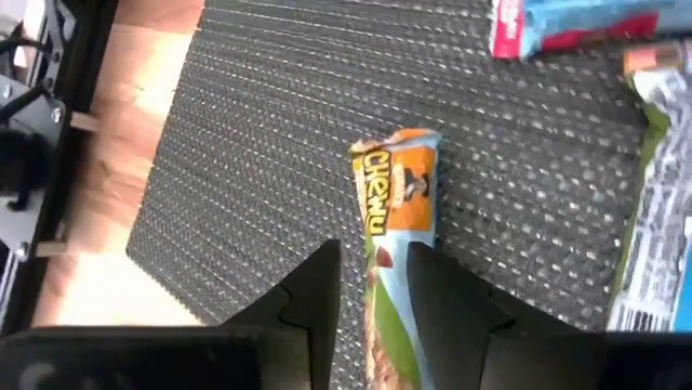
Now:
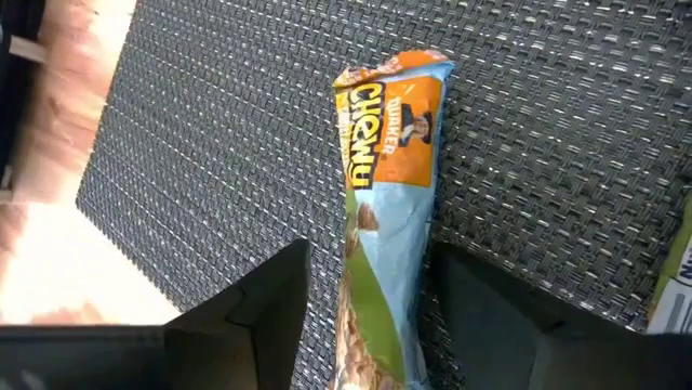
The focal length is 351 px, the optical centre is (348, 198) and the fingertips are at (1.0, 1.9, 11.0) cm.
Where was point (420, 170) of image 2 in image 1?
[422, 219]
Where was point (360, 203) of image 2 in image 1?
[377, 246]
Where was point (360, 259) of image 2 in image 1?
[380, 290]
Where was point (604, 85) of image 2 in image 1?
[560, 146]
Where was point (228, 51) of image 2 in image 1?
[259, 121]
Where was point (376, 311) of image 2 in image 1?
[396, 332]
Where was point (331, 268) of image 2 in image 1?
[356, 298]
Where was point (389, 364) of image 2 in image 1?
[408, 374]
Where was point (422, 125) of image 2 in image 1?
[421, 183]
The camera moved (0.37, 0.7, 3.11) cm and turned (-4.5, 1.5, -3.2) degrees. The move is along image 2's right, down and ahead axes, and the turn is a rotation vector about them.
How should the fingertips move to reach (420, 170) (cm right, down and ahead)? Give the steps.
In image 1: (422, 219)
Lens distortion: small
With the camera's turn undone = (422, 219) rotated by (4.5, -1.5, 3.2) degrees = (412, 195)
Shift in y = 195 - 170 = 25 px
Pixels from centre = 195 - 198 = -3 px
Depth = (focal length · move down - pixels from centre · move ahead) / shift = (351 · 0.7 - (-3) · 3.11) / 25 = (245.7 - (-9.33)) / 25 = 255.03 / 25 = 10.2 cm
Right of the camera = (x - centre x) · depth / focal length = (420 - 348) · 10.2 / 351 = 2.1 cm
Down from the camera = (y - centre y) · depth / focal length = (170 - 198) · 10.2 / 351 = -0.8 cm
From the fingertips = (right, down, depth) - fingertips = (2.1, -0.8, 10.2) - (1.0, 1.9, 11.0) = (1.1, -2.7, -0.8) cm
Between the fingers? no
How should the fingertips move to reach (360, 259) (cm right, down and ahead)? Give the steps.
In image 1: (380, 290)
Lens distortion: small
With the camera's turn undone = (380, 290) rotated by (4.5, -1.5, 3.2) degrees = (366, 262)
Shift in x = 366 - 360 = 6 px, too small to triangulate
Depth by eye ≈ 9.9 cm
Right of the camera = (x - centre x) · depth / focal length = (360 - 348) · 9.9 / 351 = 0.3 cm
Down from the camera = (y - centre y) · depth / focal length = (259 - 198) · 9.9 / 351 = 1.7 cm
From the fingertips = (right, down, depth) - fingertips = (0.3, 1.7, 9.9) - (1.0, 1.9, 11.0) = (-0.7, -0.2, -1.1) cm
Between the fingers? yes
